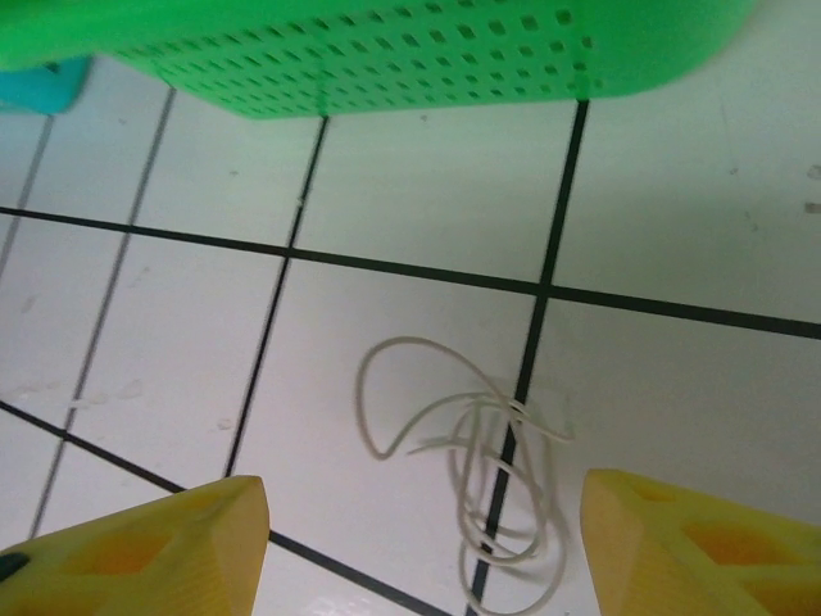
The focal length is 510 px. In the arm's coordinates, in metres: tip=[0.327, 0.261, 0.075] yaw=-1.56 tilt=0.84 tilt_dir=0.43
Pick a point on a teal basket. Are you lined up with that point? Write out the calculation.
Teal basket: at (46, 89)
Going straight down, the gripper lands at: (507, 485)
Error right in the image: about -0.226 m
Error up in the image: about 0.198 m
Image right, in the arm's axes = (cos(yaw), sin(yaw)) = (cos(-1.56), sin(-1.56)) = (0.011, -1.000)
Image up, in the arm's axes = (-sin(yaw), cos(yaw)) = (1.000, 0.011)
Move = error right * image right + error up * image up = -0.226 * (0.011, -1.000) + 0.198 * (1.000, 0.011) = (0.196, 0.228) m
New position = tip + move = (0.327, 0.261) + (0.196, 0.228) = (0.523, 0.489) m
Distance to move = sqrt(0.196^2 + 0.228^2) = 0.301 m
Lined up (within 0.02 m)? 0.301 >= 0.02, so no
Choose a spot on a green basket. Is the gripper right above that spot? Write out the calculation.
Green basket: at (263, 58)
Going straight down, the gripper lands at: (507, 485)
Error right in the image: about -0.045 m
Error up in the image: about 0.116 m
Image right, in the arm's axes = (cos(yaw), sin(yaw)) = (cos(-1.56), sin(-1.56)) = (0.011, -1.000)
Image up, in the arm's axes = (-sin(yaw), cos(yaw)) = (1.000, 0.011)
Move = error right * image right + error up * image up = -0.045 * (0.011, -1.000) + 0.116 * (1.000, 0.011) = (0.116, 0.046) m
New position = tip + move = (0.327, 0.261) + (0.116, 0.046) = (0.443, 0.307) m
Distance to move = sqrt(0.116^2 + 0.046^2) = 0.125 m
Lined up (within 0.02 m)? 0.125 >= 0.02, so no
